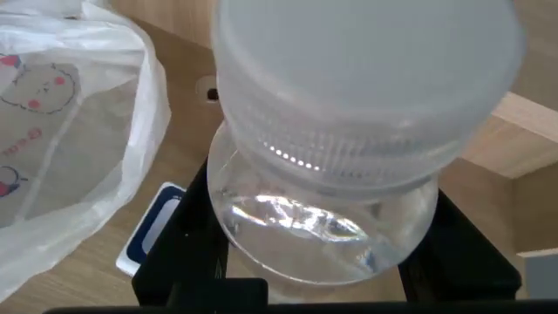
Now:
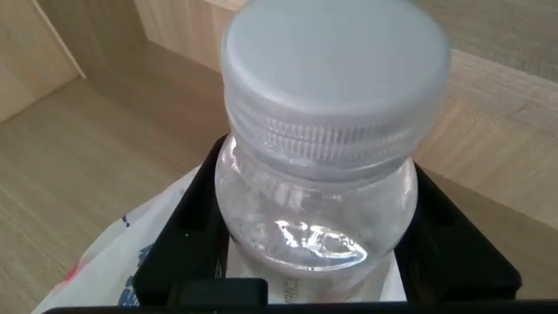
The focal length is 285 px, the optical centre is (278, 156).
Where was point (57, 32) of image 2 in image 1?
out of view
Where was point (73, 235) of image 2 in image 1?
out of view
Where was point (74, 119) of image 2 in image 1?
out of view
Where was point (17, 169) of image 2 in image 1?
out of view
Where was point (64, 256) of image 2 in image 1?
out of view
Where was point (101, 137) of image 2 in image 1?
out of view
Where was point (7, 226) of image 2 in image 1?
out of view
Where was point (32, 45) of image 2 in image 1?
out of view
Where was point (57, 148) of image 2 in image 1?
out of view
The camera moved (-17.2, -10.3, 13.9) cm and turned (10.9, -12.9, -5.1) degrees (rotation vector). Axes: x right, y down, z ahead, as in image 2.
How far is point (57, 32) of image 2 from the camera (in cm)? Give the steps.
Same point in image 1: out of view, so can't triangulate
Depth ≈ 44.5 cm
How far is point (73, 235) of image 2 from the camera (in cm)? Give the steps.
Same point in image 1: out of view, so can't triangulate
Depth ≈ 33.2 cm
